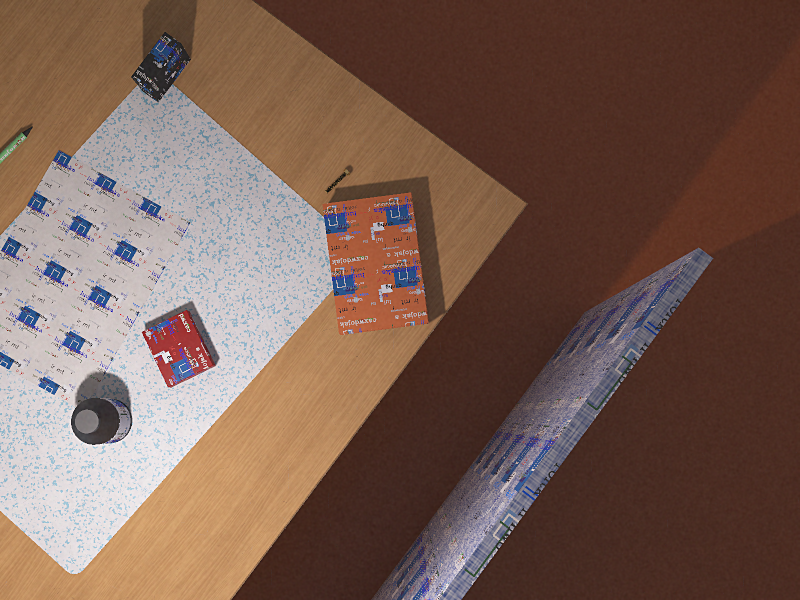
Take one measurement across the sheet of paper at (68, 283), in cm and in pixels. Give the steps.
Real size ~ 29.6 cm
Edge pixels: (17, 374), (124, 186)
Apparent size = sqrt((124 - 17)**2 + (374 - 186)**2) = 216 px
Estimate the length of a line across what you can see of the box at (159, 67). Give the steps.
Real size ~ 8.1 cm
Edge pixels: (143, 91), (179, 42)
Apparent size = sqrt((179 - 143)**2 + (91 - 42)**2) = 61 px
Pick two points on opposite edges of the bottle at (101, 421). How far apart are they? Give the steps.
Real size ~ 5.8 cm
Edge pixels: (101, 398), (101, 443)
Apparent size = 443 - 398 = 45 px
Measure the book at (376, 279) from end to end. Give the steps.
Real size ~ 17.8 cm
Edge pixels: (366, 198), (383, 328)
Apparent size = sqrt((383 - 366)**2 + (328 - 198)**2) = 131 px
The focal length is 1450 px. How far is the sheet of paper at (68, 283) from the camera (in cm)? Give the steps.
Distance = focal length * real size / apparent size = 1450 * 29.6 / 216 = 198.7 cm
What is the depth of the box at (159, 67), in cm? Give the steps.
Distance = focal length * real size / apparent size = 1450 * 8.1 / 61 = 192.5 cm
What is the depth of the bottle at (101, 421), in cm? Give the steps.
Distance = focal length * real size / apparent size = 1450 * 5.8 / 45 = 186.9 cm
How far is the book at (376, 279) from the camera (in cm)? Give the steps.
Distance = focal length * real size / apparent size = 1450 * 17.8 / 131 = 197.0 cm
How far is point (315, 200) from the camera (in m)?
2.011
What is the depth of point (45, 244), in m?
2.006
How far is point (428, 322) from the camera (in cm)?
197.1
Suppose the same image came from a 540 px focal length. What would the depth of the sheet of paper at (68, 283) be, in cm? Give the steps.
Distance = focal length * real size / apparent size = 540 * 29.6 / 216 = 74.0 cm
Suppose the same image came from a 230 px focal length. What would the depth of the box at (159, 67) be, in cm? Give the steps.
Distance = focal length * real size / apparent size = 230 * 8.1 / 61 = 30.5 cm
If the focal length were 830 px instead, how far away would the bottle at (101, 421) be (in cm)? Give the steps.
Distance = focal length * real size / apparent size = 830 * 5.8 / 45 = 107.0 cm
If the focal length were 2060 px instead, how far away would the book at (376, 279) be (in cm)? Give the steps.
Distance = focal length * real size / apparent size = 2060 * 17.8 / 131 = 279.9 cm
